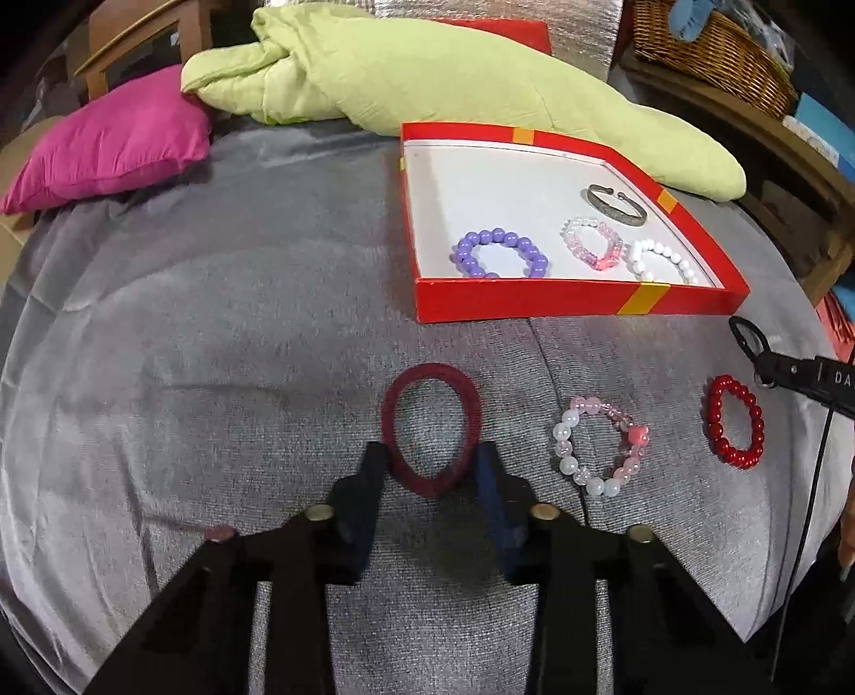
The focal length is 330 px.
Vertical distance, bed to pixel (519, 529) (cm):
4.3
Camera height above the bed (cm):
12.6
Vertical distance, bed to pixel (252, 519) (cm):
0.0
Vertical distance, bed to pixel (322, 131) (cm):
1.9
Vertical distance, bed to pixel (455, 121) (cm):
3.5
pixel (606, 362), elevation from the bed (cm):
0.0
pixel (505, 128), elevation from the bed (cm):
3.4
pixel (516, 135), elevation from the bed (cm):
2.7
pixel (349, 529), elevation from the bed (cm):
4.3
